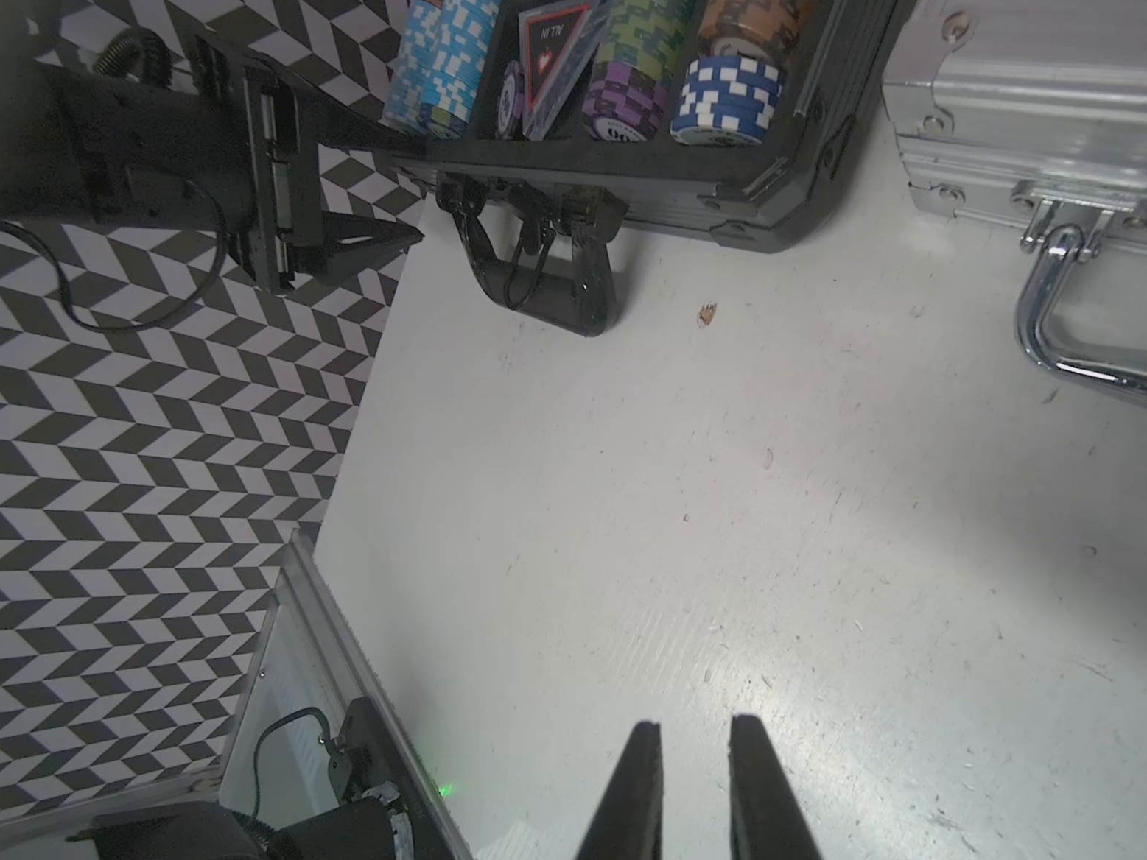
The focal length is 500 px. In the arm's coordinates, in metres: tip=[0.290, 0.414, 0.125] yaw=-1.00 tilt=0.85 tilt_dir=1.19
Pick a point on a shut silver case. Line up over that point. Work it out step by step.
Shut silver case: at (1114, 100)
Spot straight below the gripper: (825, 650)
Error right in the image: about 0.087 m
Error up in the image: about 0.127 m
Image right, in the arm's axes = (cos(yaw), sin(yaw)) = (cos(-1.00), sin(-1.00)) = (0.540, -0.841)
Image up, in the arm's axes = (-sin(yaw), cos(yaw)) = (0.841, 0.540)
Move = error right * image right + error up * image up = 0.087 * (0.540, -0.841) + 0.127 * (0.841, 0.540) = (0.154, -0.005) m
New position = tip + move = (0.290, 0.414) + (0.154, -0.005) = (0.444, 0.409) m
Length of the move = sqrt(0.154^2 + (-0.005)^2) = 0.154 m
Already lined up (within 0.02 m)? 0.154 >= 0.02, so no
